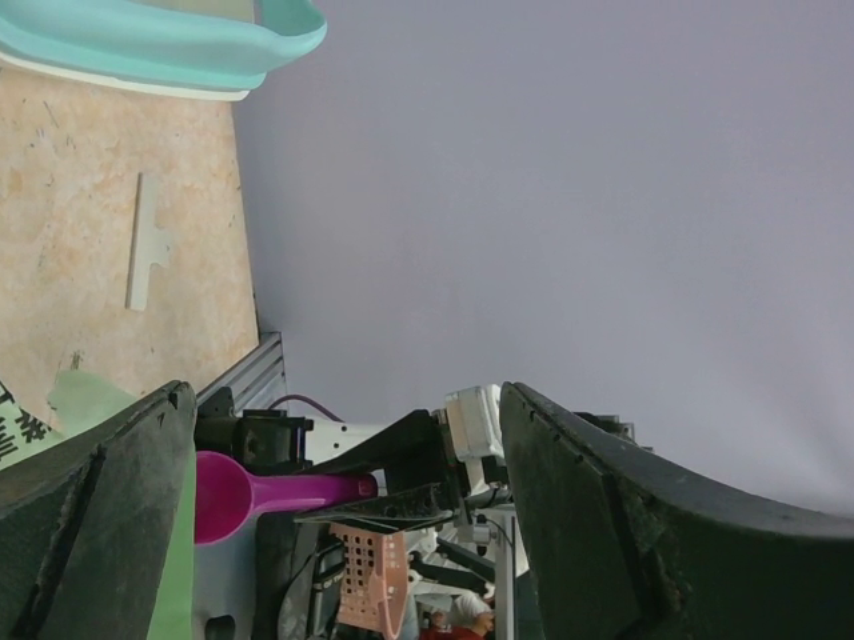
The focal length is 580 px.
Question: Does the purple scoop sit on the left-hand side of the gripper in this picture? Yes or no?
Answer: yes

Question: What is the projected distance from the fingertips to the purple scoop along the approach direction?
Answer: Ignoring sideways offset, the purple scoop is ahead of the fingertips along the tool axis by 76 mm.

